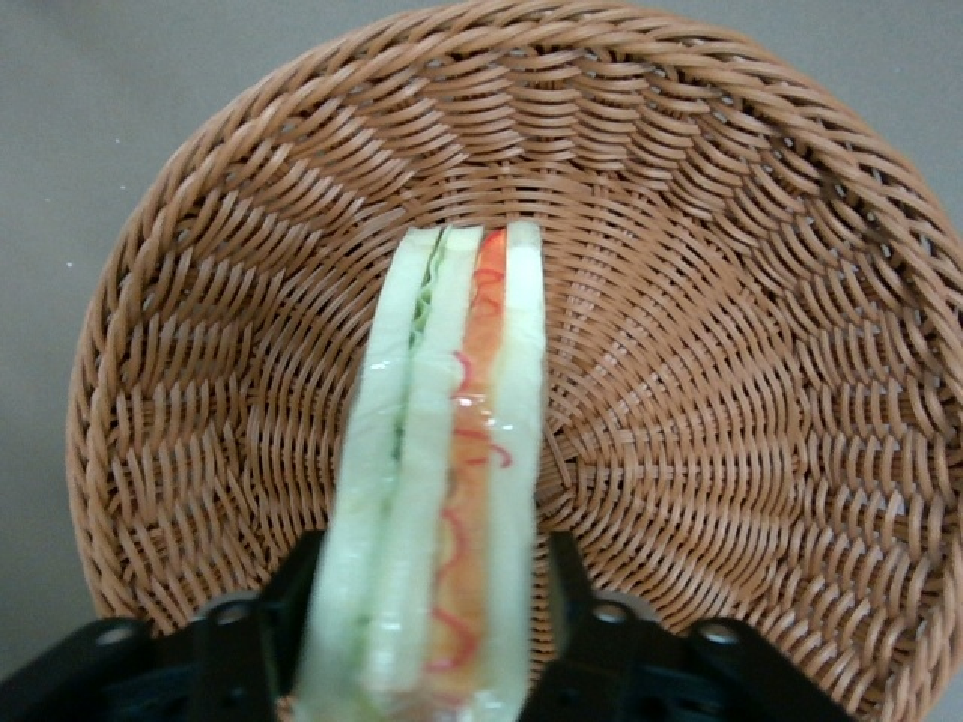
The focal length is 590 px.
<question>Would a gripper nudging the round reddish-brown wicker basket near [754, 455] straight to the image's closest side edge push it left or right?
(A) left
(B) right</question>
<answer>(B) right</answer>
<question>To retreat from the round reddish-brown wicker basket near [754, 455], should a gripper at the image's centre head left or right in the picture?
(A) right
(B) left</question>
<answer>(B) left</answer>
